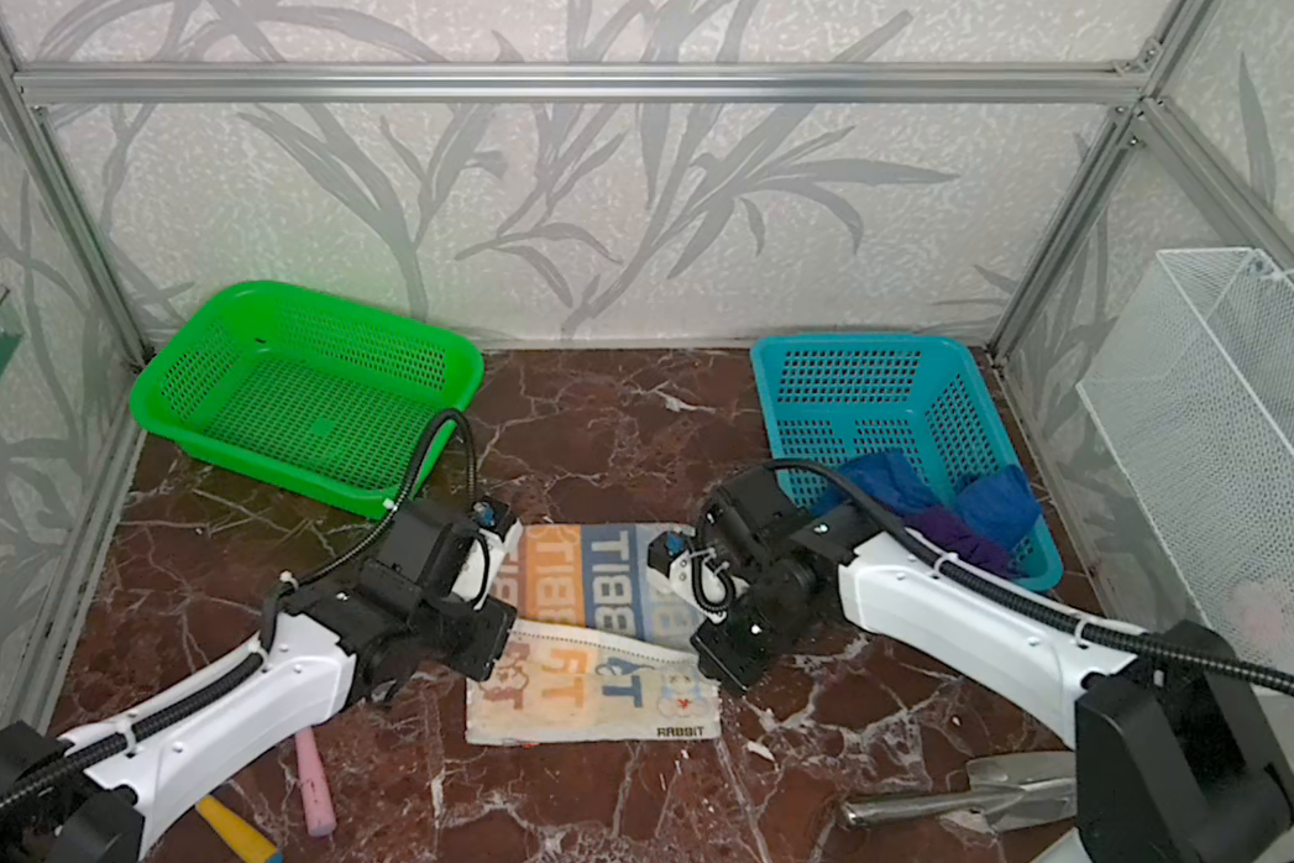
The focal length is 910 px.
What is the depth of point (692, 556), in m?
0.805
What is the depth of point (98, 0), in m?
0.920
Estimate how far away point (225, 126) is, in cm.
102.6
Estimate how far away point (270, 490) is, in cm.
108.5
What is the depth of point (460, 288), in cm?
120.8
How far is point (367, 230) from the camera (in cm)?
113.9
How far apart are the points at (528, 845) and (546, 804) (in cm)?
4.1
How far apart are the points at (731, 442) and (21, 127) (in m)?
0.883
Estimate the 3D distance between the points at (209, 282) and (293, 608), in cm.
71.8
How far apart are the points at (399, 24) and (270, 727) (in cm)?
71.5
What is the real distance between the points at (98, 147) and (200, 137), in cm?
12.0
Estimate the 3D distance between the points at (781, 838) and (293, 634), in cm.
51.8
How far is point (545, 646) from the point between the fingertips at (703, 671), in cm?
15.4
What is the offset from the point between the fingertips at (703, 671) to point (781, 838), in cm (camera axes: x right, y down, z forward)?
6.5, 14.4, -3.6
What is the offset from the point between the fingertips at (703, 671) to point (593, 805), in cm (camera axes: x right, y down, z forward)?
-10.6, 12.3, -1.2
